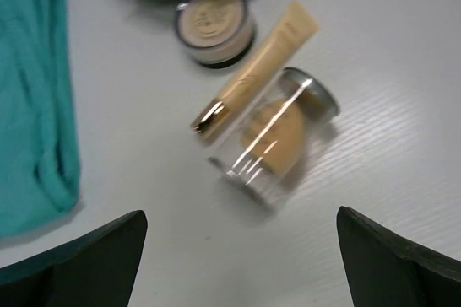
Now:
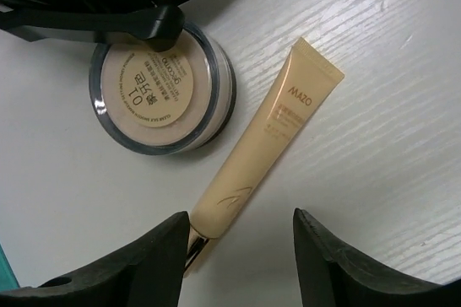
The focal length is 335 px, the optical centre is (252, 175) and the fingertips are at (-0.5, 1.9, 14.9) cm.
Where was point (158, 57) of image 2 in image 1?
[215, 5]
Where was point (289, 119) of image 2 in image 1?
[285, 41]
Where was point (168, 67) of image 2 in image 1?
[219, 9]
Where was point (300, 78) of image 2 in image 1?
[292, 19]
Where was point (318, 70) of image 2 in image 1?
[303, 19]
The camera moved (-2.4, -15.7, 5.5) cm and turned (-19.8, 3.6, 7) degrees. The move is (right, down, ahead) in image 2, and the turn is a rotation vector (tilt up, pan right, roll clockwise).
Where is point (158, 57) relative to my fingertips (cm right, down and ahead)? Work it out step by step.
In image 1: (215, 5)
Lens distortion: small
Without the rotation = (215, 5) rotated by (19.8, -3.6, -7) degrees = (143, -174)
Disparity in y = -174 - 57 = -231 px
Pixels from centre = -174 - 175 = -349 px
Depth = (focal length * move down - pixels from centre * move ahead) / disparity = (335 * (-15.7) - (-349) * 5.5) / (-231) = (-5259.5 - (-1919.5)) / (-231) = -3340 / (-231) = 14.5 cm
Right of the camera = (x - centre x) * depth / focal length = (158 - 252) * 14.5 / 335 = -4.1 cm
Down from the camera = (y - centre y) * depth / focal length = (57 - 175) * 14.5 / 335 = -5.1 cm
From the fingertips = (right, down, depth) - fingertips = (-4.1, -5.1, 14.5) - (-0.5, 1.9, 14.9) = (-3.6, -7.0, -0.4) cm
If I closed now, would that point be between the fingertips? no
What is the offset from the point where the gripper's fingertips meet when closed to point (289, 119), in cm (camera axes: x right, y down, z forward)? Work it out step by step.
In image 1: (285, 41)
Lens distortion: small
Without the rotation = (285, 41) rotated by (19.8, -3.6, -7) degrees = (240, -124)
Disparity in y = -124 - 119 = -243 px
Pixels from centre = -124 - 175 = -299 px
Depth = (focal length * move down - pixels from centre * move ahead) / disparity = (335 * (-15.7) - (-299) * 5.5) / (-243) = (-5259.5 - (-1644.5)) / (-243) = -3615 / (-243) = 14.9 cm
Right of the camera = (x - centre x) * depth / focal length = (289 - 252) * 14.9 / 335 = 1.6 cm
Down from the camera = (y - centre y) * depth / focal length = (119 - 175) * 14.9 / 335 = -2.5 cm
From the fingertips = (right, down, depth) - fingertips = (1.6, -2.5, 14.9) - (-0.5, 1.9, 14.9) = (2.1, -4.4, 0.0) cm
If I closed now, would that point be between the fingertips? no
